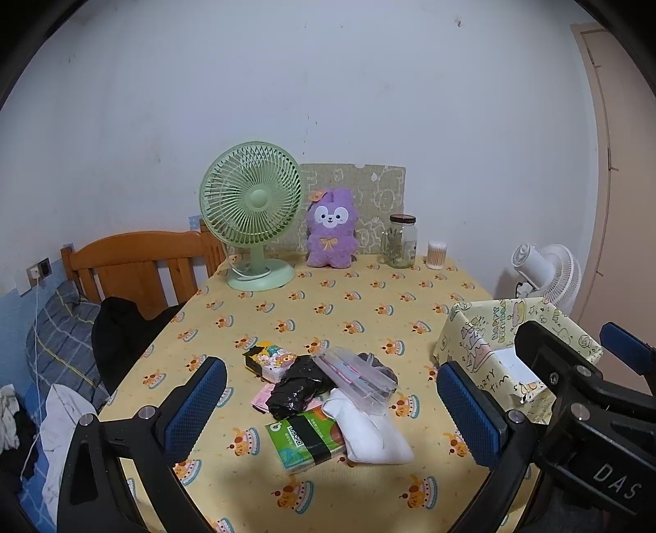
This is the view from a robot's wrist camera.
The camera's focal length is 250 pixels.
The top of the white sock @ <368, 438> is 5.1cm above the table.
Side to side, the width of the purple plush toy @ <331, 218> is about 12.5cm.
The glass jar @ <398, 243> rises 13.9cm from the table.
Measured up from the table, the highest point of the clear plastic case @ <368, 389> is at 6.5cm.
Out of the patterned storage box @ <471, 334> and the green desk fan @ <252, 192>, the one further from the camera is the green desk fan.
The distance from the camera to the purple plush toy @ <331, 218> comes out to 66.0cm.
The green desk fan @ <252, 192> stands 30.5cm high.
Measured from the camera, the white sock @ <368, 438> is 19.3cm away.
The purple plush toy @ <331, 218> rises 18.7cm from the table.
